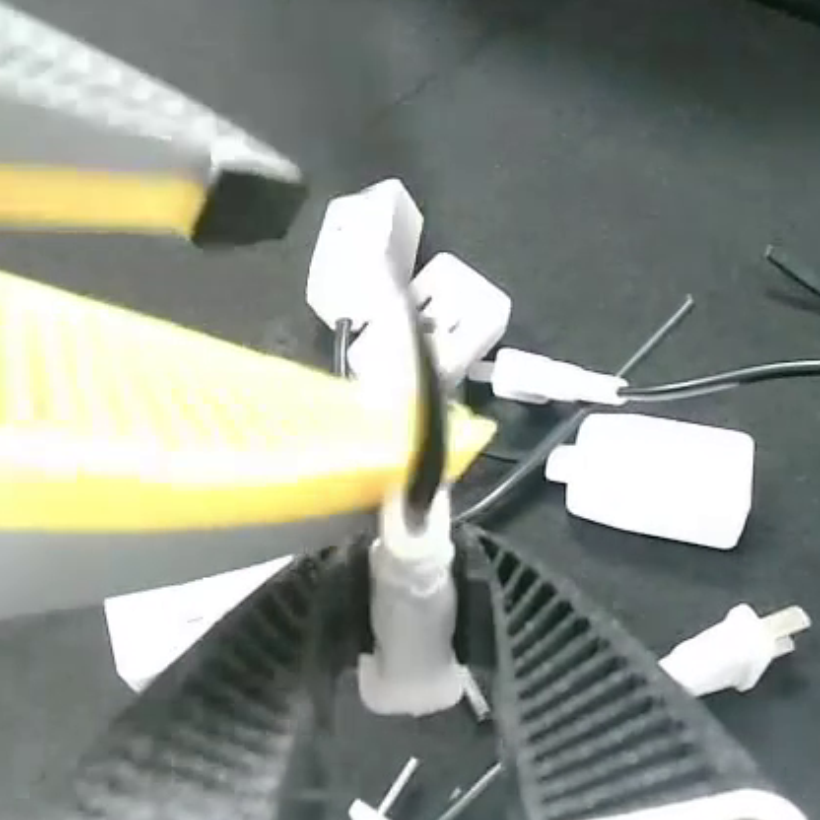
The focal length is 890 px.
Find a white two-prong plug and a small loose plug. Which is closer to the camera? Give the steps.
White two-prong plug: at (410, 621), depth: about 11.7 cm
Small loose plug: at (734, 649), depth: about 21.7 cm
Comparison: 11.7 < 21.7
Closer: white two-prong plug
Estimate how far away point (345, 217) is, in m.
0.299
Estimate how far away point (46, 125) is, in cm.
11.0
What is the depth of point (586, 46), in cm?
39.1
